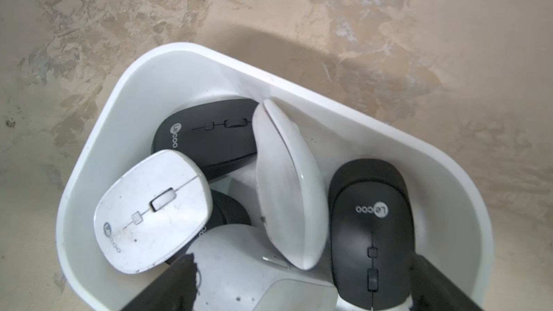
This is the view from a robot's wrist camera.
Operator: How far is the black mouse @ 371,234 from where the fingertips are (cm)? Round it. Tell me briefly.
Robot: 8 cm in a straight line.
Operator: How far forward is the white mouse @ 152,216, measured from the fingertips along where the gripper points (cm)? Round it. Tell me briefly.
Robot: 5 cm along the approach axis.
Operator: Would you say the pale grey mouse @ 260,291 is left or right of the gripper? Tell me briefly.
Robot: Left, that's it.
Operator: Robot self-check: advance 12 cm in gripper direction; still short of the box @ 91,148? (yes/no)
Robot: no
Operator: How far should you strafe to line up with the box (cm)? Round it. Tell me briefly.
Robot: 15 cm to the left, more or less.
Operator: Is the white mouse @ 152,216 to your left, gripper-wise? (yes/no)
Robot: yes
Operator: For the gripper to line up with the pale grey mouse @ 260,291, what vertical move in the gripper's frame is needed (cm)? Round it. Tell me briefly.
Robot: It's 5 cm down.
